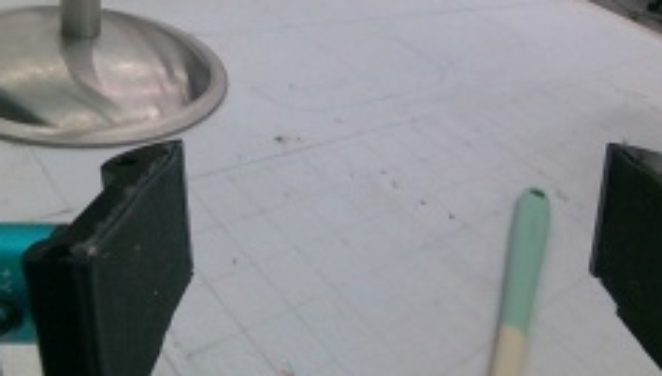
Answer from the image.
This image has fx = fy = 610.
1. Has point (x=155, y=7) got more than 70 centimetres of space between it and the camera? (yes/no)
no
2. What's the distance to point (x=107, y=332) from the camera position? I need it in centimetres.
7 centimetres
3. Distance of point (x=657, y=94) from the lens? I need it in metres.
0.47 metres
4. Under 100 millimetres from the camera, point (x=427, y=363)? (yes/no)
no
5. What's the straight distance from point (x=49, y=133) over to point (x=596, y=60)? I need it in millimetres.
424 millimetres
